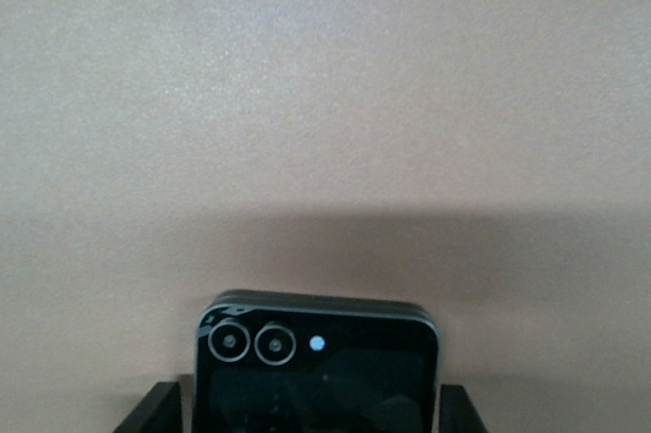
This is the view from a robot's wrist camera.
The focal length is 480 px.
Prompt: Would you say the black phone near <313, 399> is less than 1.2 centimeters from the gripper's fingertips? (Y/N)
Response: N

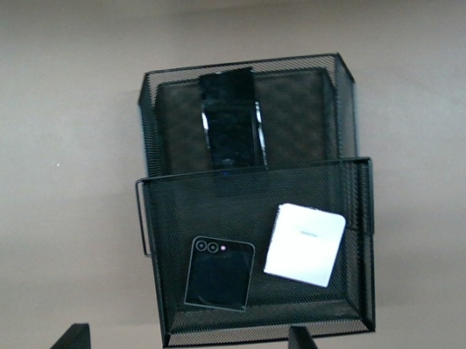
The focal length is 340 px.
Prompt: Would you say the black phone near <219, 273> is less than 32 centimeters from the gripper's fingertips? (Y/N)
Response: Y

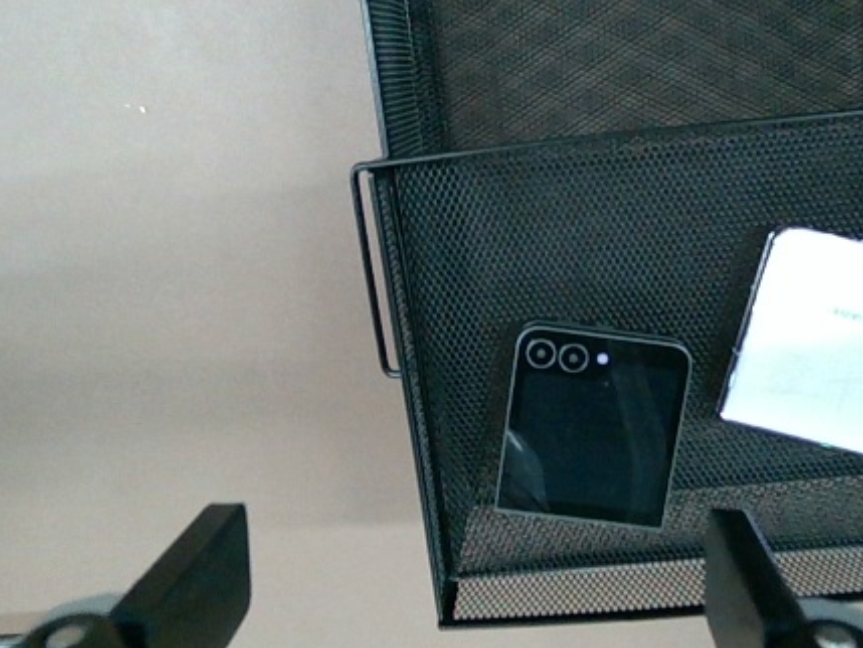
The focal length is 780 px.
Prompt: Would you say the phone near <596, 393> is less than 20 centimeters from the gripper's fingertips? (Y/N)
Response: Y

